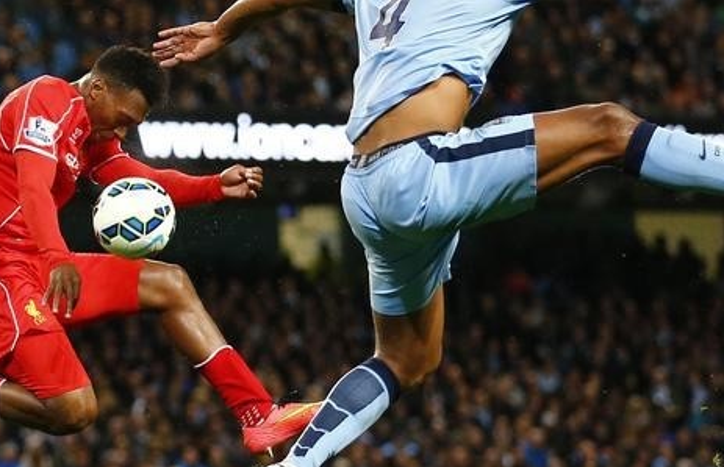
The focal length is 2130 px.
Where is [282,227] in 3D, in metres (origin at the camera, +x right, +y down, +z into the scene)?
(-1.00, -0.08, 26.58)

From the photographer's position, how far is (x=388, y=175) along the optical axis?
330 inches

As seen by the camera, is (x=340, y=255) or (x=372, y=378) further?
(x=340, y=255)

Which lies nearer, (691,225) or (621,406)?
(621,406)

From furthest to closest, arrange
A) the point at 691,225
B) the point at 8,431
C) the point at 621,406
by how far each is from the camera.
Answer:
the point at 691,225, the point at 621,406, the point at 8,431

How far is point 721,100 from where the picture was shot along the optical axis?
25362 mm

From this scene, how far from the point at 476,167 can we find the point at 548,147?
0.29 m

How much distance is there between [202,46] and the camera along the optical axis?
9227 mm

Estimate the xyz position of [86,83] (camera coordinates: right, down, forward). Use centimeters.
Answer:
(-127, -69, 980)

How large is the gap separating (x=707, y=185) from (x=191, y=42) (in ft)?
7.86

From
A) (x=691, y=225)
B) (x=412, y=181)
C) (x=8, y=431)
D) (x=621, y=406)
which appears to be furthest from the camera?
(x=691, y=225)

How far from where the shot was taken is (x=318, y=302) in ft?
79.1

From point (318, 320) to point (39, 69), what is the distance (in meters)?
4.19

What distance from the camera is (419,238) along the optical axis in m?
8.55

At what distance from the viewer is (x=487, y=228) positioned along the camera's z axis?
27.1 meters

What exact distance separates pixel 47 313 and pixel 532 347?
50.0 feet

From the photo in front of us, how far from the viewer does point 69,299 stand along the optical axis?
8.93 meters

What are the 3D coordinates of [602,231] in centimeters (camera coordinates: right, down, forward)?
(319, -2, 2839)

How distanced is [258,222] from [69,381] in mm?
16358

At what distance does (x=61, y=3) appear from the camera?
917 inches

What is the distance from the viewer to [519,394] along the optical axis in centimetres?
2311

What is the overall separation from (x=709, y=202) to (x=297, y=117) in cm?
807

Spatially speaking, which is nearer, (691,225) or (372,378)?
(372,378)
